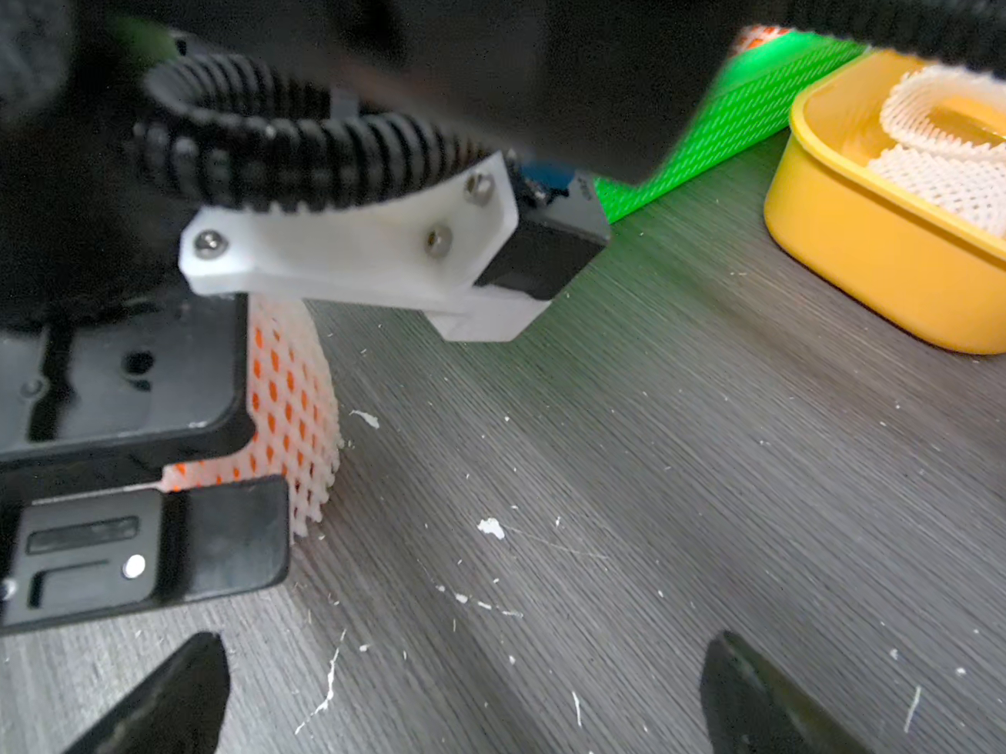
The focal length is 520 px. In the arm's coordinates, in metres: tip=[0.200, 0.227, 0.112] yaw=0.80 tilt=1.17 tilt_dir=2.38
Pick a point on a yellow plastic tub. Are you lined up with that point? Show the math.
Yellow plastic tub: at (912, 265)
Where the gripper would land if lowered vertically: (480, 734)
Gap right in the image ~ 0.204 m
Gap up in the image ~ 0.167 m
Image right, in the arm's axes = (cos(yaw), sin(yaw)) = (cos(0.80), sin(0.80)) = (0.697, 0.717)
Image up, in the arm's axes = (-sin(yaw), cos(yaw)) = (-0.717, 0.697)
Move = gap right * image right + gap up * image up = 0.204 * (0.697, 0.717) + 0.167 * (-0.717, 0.697) = (0.022, 0.263) m
Target = tip + move = (0.200, 0.227) + (0.022, 0.263) = (0.222, 0.490) m
Length of the move = sqrt(0.022**2 + 0.263**2) = 0.264 m
Lined up (within 0.02 m)? 0.264 >= 0.02, so no
